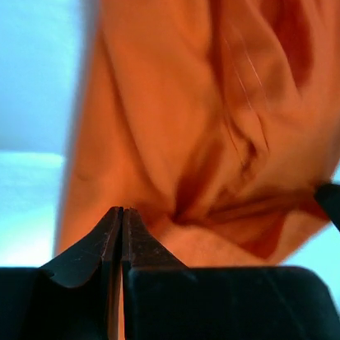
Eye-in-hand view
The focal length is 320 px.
1. Could you estimate how far the wrinkled orange t-shirt near [199, 100] is from the camera?
[A] 44.2 cm [B] 9.5 cm [C] 15.9 cm [D] 26.5 cm
[C]
2. Along the viewing direction, how far away is pixel [97, 77]?
[A] 13.2 cm [B] 7.9 cm [C] 22.1 cm [D] 36.9 cm
[A]
3. how far away is the wrinkled orange t-shirt near [199, 100] from pixel [184, 231]
[A] 14.1 cm [B] 2.1 cm [C] 4.0 cm [D] 7.5 cm
[D]
4. From this vantage point, how far off is pixel [97, 141]?
[A] 79.3 cm [B] 25.8 cm [C] 14.8 cm [D] 45.3 cm
[C]
5. Could you work out the distance between pixel [197, 132] and pixel [47, 73]?
[A] 23.3 cm [B] 39.8 cm [C] 13.6 cm [D] 8.0 cm
[D]
6. From this vantage point, how far off is pixel [45, 29]?
[A] 2.3 cm [B] 11.2 cm [C] 5.1 cm [D] 24.5 cm
[B]
7. Between pixel [197, 132] and pixel [47, 73], which is nearer the lens?
[A] pixel [47, 73] [B] pixel [197, 132]
[A]
